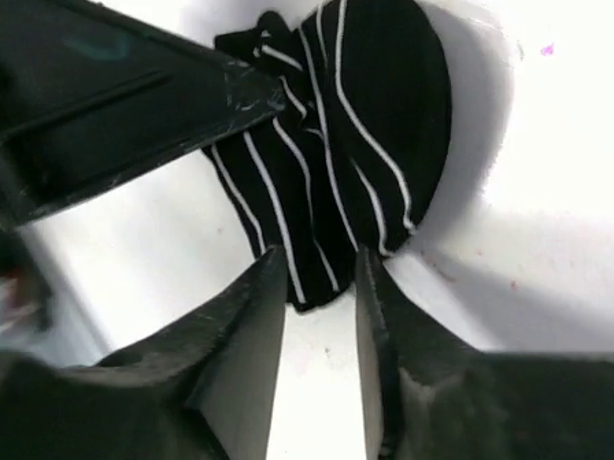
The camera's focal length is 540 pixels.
Input: What's the range from the camera to the spot at pixel [91, 247]? Use centimetres. Just the number.
Output: 37.7
Input: I'm wondering how far the spot at pixel [320, 300] is from the spot at pixel [561, 251]. Use centimetres. Just the number.
Output: 7.8
Input: How far away does the spot at pixel [561, 251] sit from the point where this was shot? Use centimetres. Just the number.
Output: 12.5
Input: For this image, determine the depth of the spot at pixel [598, 71]. Use centimetres. Just the number.
Output: 10.9
Input: Depth check: which is nearer the camera, the spot at pixel [224, 456] or the spot at pixel [310, 185]?
Output: spot at pixel [224, 456]
Input: The spot at pixel [91, 275] is how far from the camera? Use centimetres. Just the number.
Output: 39.0
Input: Estimate how far from the lens the spot at pixel [320, 300] is. Use centimetres. Just the number.
Output: 17.7
